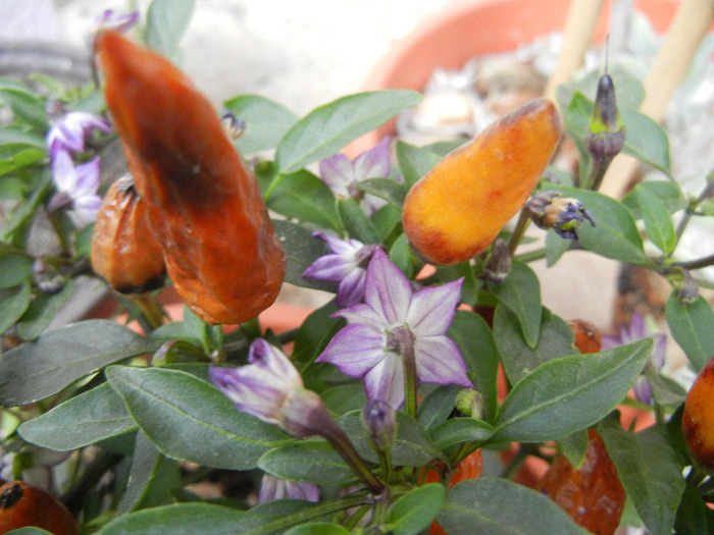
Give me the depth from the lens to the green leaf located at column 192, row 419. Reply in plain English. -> Somewhere near 5.0 inches.
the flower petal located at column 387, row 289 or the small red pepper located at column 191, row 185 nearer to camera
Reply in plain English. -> The small red pepper is nearer.
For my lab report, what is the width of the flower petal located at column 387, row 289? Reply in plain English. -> Looks like 0.3 inches.
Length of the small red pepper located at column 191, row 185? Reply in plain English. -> It's 1.6 inches long.
